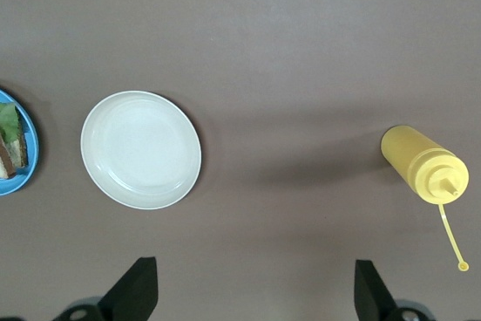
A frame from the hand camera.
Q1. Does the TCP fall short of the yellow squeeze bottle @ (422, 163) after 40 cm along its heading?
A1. Nope.

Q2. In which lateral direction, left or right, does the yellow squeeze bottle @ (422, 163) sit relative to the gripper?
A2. Right.

